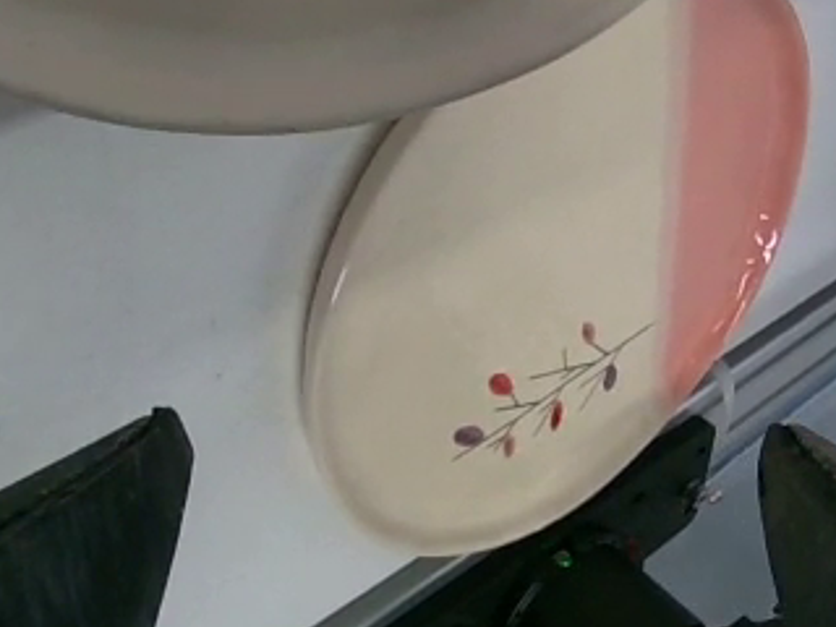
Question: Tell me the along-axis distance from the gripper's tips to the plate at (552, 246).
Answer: Close to 132 millimeters.

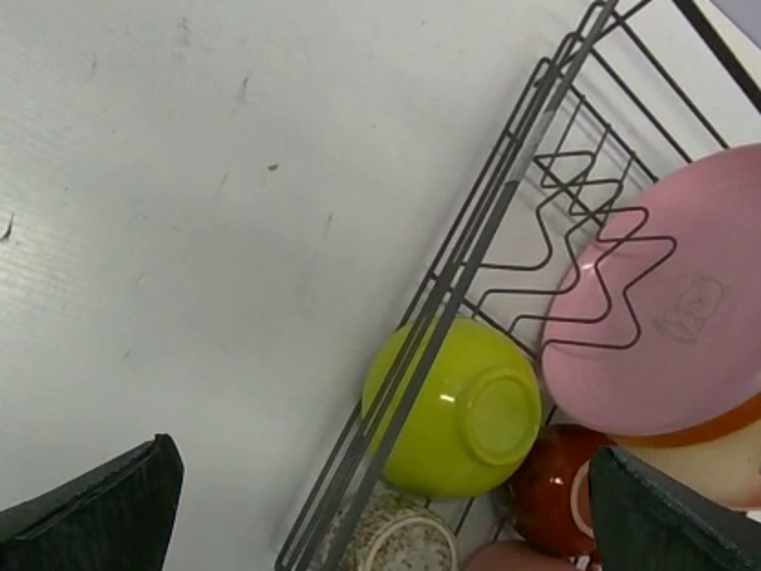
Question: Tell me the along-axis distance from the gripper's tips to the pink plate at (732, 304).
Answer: Close to 215 millimeters.

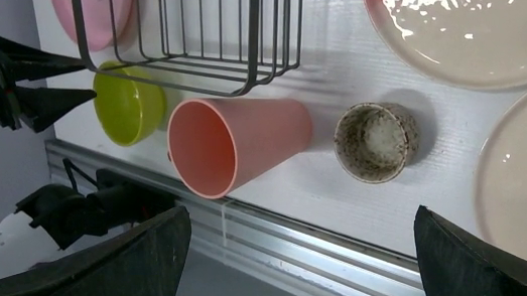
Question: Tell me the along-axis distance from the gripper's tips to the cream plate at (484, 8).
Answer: Close to 207 millimeters.

